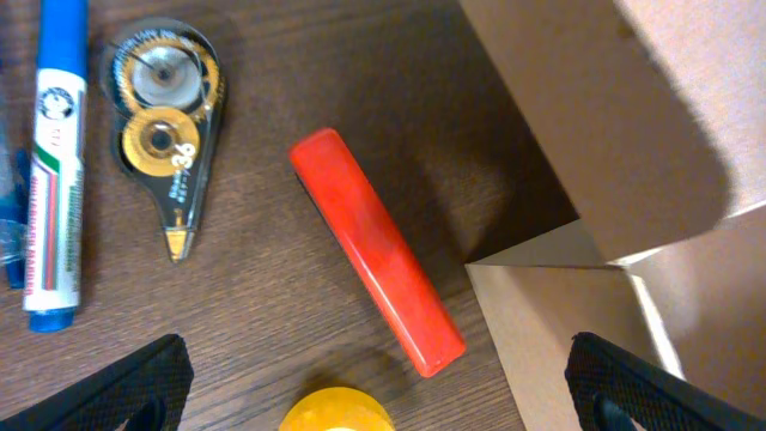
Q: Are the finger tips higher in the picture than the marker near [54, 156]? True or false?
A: False.
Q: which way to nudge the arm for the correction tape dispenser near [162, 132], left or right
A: Left.
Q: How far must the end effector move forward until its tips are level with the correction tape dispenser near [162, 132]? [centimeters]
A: 8.8 cm.
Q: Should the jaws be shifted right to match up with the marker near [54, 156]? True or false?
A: False.
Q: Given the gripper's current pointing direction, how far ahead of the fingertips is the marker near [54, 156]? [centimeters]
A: 7.5 cm.
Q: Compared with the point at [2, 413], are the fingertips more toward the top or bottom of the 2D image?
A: Top.
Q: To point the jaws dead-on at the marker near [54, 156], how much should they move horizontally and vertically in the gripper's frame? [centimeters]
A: Left: 12.9 cm; up: 2.7 cm.
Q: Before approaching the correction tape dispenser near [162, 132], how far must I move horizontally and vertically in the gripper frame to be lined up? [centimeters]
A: Left: 9.1 cm; up: 3.3 cm.
